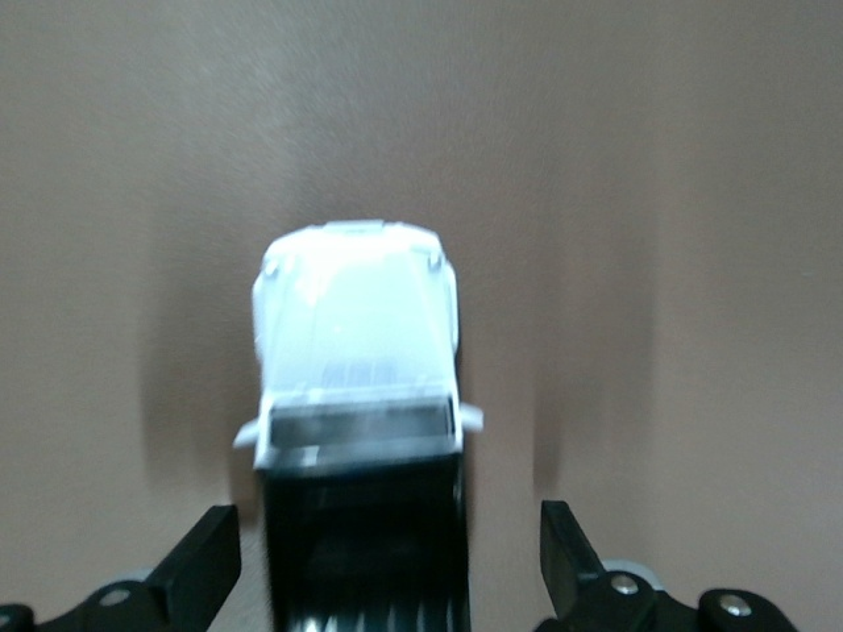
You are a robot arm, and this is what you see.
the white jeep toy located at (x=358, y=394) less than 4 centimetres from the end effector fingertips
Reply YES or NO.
NO
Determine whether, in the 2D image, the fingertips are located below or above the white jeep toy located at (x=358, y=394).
below
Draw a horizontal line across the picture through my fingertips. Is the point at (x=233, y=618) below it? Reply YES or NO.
YES
